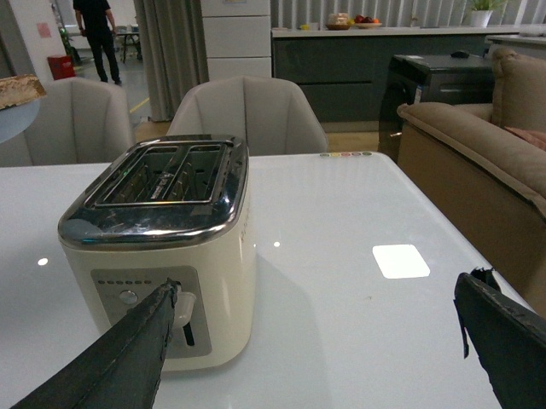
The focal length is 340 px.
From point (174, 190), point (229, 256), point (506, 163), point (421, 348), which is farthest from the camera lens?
point (506, 163)

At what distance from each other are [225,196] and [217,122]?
31.84 inches

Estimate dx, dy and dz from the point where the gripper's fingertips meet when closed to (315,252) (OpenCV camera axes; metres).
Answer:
(0.058, 0.048, 0.443)

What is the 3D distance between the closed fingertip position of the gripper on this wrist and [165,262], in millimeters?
185

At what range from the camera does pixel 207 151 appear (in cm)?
43.1

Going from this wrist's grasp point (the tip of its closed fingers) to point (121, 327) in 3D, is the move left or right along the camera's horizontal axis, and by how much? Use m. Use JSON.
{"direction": "left", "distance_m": 0.043}

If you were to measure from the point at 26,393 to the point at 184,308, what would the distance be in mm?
237

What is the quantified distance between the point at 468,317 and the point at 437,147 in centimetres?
154.5

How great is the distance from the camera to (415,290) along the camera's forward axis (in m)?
0.464

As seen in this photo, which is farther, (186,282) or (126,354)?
(186,282)

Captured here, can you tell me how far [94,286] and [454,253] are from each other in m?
0.501

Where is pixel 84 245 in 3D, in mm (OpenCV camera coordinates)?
(-143, 28, 255)

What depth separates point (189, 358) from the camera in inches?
12.57

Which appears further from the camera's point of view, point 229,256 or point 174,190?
point 174,190

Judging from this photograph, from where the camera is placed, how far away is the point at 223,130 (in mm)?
1068

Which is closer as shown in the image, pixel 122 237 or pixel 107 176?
pixel 122 237

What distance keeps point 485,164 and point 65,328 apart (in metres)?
1.257

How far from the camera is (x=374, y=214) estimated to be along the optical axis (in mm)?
641

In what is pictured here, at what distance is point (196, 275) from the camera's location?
0.885 feet

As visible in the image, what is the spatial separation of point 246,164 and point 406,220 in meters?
0.371

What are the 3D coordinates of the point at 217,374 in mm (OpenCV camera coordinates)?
(-61, 178, 362)

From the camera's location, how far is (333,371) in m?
0.363

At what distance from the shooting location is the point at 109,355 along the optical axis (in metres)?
0.070

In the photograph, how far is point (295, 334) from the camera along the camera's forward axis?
0.406 meters

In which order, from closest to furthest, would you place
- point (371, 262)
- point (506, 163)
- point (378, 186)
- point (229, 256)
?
1. point (229, 256)
2. point (371, 262)
3. point (378, 186)
4. point (506, 163)

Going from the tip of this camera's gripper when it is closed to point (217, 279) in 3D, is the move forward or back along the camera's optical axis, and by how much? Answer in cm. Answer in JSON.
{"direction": "forward", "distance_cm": 18.2}

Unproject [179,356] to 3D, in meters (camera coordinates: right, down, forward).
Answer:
(-0.089, 0.139, 0.316)
